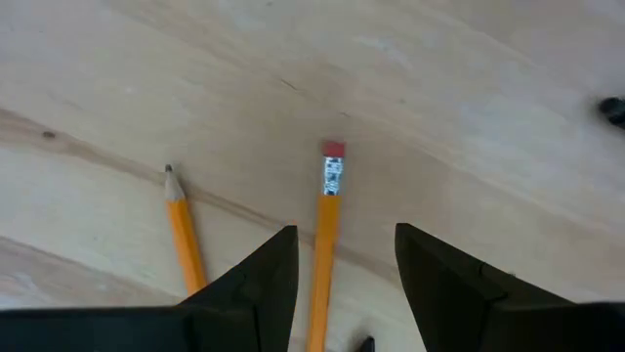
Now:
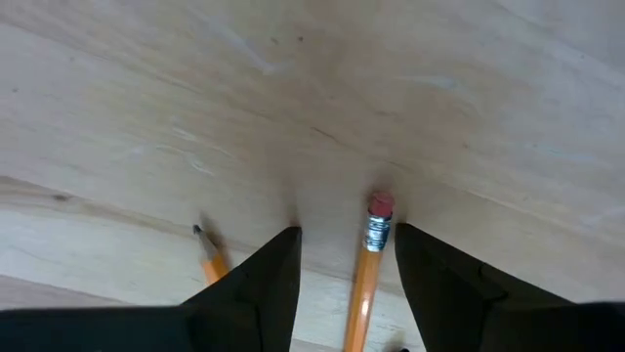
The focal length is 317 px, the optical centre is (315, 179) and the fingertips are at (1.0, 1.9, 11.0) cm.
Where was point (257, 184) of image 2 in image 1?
[226, 129]
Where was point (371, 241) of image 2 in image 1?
[327, 185]
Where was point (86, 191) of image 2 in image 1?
[76, 129]
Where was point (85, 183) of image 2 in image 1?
[76, 120]
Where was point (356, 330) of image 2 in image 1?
[318, 310]
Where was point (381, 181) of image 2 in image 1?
[333, 128]
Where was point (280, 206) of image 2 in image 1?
[244, 151]
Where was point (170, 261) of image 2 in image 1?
[137, 208]
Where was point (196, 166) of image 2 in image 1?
[176, 108]
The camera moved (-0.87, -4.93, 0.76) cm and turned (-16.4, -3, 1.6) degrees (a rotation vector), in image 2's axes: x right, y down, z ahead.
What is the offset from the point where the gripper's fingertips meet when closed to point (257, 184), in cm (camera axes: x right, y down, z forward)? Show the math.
Same point in image 1: (226, 129)
Lens distortion: small
With the camera's turn undone = (226, 129) rotated by (16.4, 3, -1.6) degrees = (234, 33)
Parallax in y = 33 - 184 = -151 px
Pixels from centre = 33 - 179 = -146 px
Depth = (focal length * move down - pixels from centre * move ahead) / parallax = (317 * (-4.93) - (-146) * 0.76) / (-151) = (-1562.81 - (-110.96)) / (-151) = -1451.85 / (-151) = 9.6 cm
Right of the camera = (x - centre x) * depth / focal length = (257 - 315) * 9.6 / 317 = -1.8 cm
Down from the camera = (y - centre y) * depth / focal length = (184 - 179) * 9.6 / 317 = 0.2 cm
From the fingertips = (right, down, depth) - fingertips = (-1.8, 0.2, 9.6) - (1.0, 1.9, 11.0) = (-2.8, -1.7, -1.4) cm
Is that point where the fingertips would close? no
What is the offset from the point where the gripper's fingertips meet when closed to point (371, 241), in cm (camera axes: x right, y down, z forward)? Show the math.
Same point in image 1: (327, 185)
Lens distortion: small
With the camera's turn undone = (327, 185) rotated by (16.4, 3, -1.6) degrees = (343, 91)
Parallax in y = 91 - 241 = -150 px
Pixels from centre = 91 - 179 = -88 px
Depth = (focal length * move down - pixels from centre * move ahead) / parallax = (317 * (-4.93) - (-88) * 0.76) / (-150) = (-1562.81 - (-66.88)) / (-150) = -1495.93 / (-150) = 10.0 cm
Right of the camera = (x - centre x) * depth / focal length = (371 - 315) * 10.0 / 317 = 1.8 cm
Down from the camera = (y - centre y) * depth / focal length = (241 - 179) * 10.0 / 317 = 2.0 cm
From the fingertips = (right, down, depth) - fingertips = (1.8, 2.0, 10.0) - (1.0, 1.9, 11.0) = (0.8, 0.1, -1.0) cm
Is that point where the fingertips would close? yes
